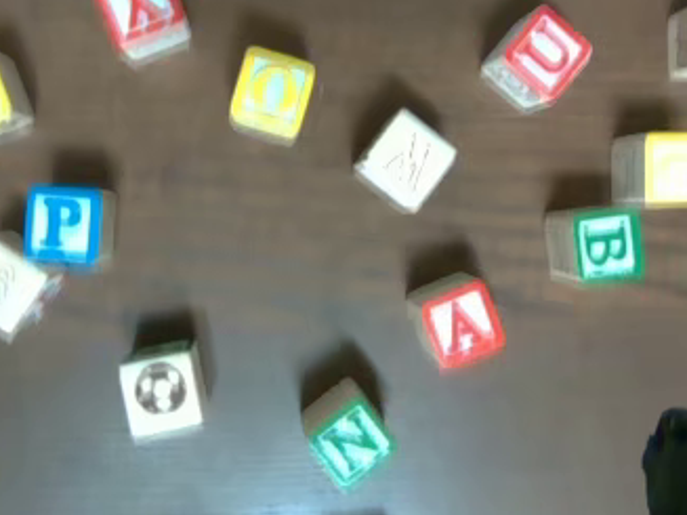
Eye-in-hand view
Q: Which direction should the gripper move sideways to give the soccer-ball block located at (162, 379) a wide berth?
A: Right
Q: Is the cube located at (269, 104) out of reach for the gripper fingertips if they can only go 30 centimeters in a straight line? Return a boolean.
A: False
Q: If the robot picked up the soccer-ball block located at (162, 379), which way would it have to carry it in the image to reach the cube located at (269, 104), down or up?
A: Up
